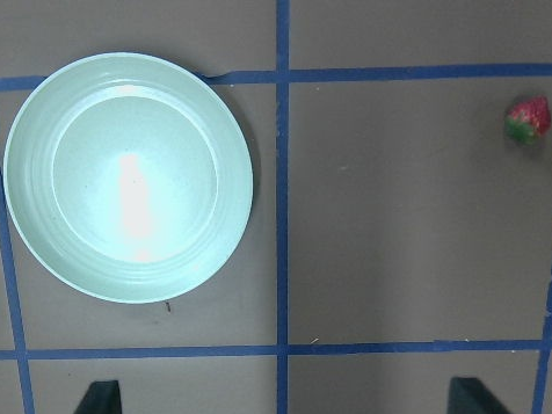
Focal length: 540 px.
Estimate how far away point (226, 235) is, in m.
0.447
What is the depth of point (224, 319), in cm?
48.4
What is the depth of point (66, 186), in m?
0.445
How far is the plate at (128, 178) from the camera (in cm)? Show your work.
Physical size ≈ 19.6 cm
Opposite edges: (128, 53), (128, 302)
Size in pixels = 302 - 53 = 249 px
Distance = focal length · physical size / size in pixels = 540 · 19.6 / 249 = 42.5 cm
